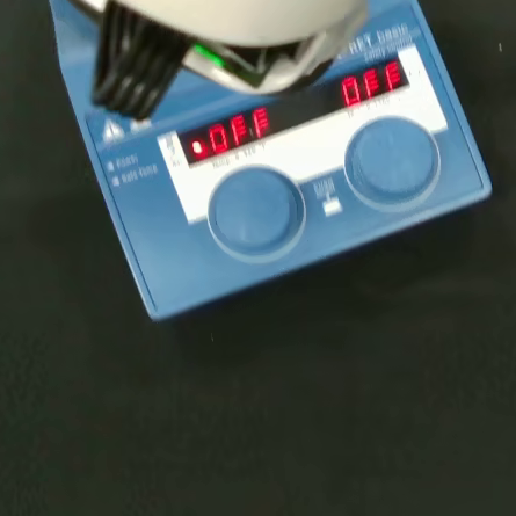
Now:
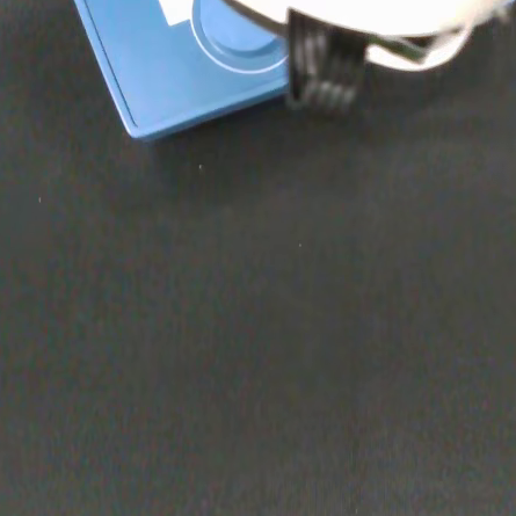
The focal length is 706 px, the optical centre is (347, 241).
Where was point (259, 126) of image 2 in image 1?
[266, 301]
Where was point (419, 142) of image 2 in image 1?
[410, 314]
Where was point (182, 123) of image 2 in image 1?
[197, 305]
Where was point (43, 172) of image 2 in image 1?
[71, 345]
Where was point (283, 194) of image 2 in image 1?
[287, 364]
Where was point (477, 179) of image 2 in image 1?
[463, 349]
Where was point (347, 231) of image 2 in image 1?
[345, 399]
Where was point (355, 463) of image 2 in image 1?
out of view
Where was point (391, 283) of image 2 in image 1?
[386, 450]
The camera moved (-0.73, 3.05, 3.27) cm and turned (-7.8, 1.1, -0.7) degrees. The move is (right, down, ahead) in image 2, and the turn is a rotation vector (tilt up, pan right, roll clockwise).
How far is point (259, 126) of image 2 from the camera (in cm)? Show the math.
Match in image 1: (266, 301)
Lens distortion: small
Corrected for the turn = (266, 301) rotated by (7.8, -1.1, 0.7) degrees = (252, 204)
Disparity in y = 204 - 126 = 78 px
Pixels from centre = 204 - 241 = -37 px
Depth = (focal length × move down - pixels from centre × move ahead) / disparity = (706 × 3.05 - (-37) × 3.27) / 78 = (2153.3 - (-120.99)) / 78 = 2274.29 / 78 = 29.2 cm
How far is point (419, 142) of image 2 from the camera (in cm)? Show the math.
Match in image 1: (410, 314)
Lens distortion: small
Corrected for the turn = (410, 314) rotated by (7.8, -1.1, 0.7) degrees = (396, 218)
Disparity in y = 218 - 142 = 76 px
Pixels from centre = 218 - 241 = -23 px
Depth = (focal length × move down - pixels from centre × move ahead) / disparity = (706 × 3.05 - (-23) × 3.27) / 76 = (2153.3 - (-75.21)) / 76 = 2228.51 / 76 = 29.3 cm
